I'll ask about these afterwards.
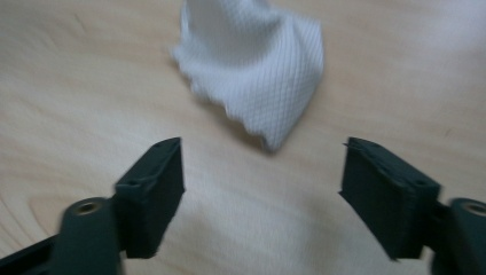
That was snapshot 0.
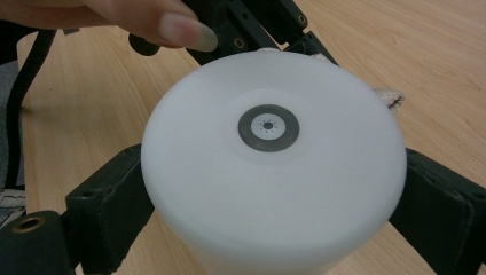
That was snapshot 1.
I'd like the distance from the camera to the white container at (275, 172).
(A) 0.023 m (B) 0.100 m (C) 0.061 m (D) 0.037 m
C
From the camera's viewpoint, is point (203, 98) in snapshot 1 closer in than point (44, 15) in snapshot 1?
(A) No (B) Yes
B
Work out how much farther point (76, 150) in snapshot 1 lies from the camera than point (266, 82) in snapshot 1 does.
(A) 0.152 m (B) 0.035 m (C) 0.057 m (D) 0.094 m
A
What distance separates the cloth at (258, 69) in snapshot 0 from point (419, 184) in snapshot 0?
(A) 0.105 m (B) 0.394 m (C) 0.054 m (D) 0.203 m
A
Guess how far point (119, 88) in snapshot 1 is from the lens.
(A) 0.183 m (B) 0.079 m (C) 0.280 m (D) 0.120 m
C
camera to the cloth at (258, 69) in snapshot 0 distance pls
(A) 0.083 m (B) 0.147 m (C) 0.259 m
B
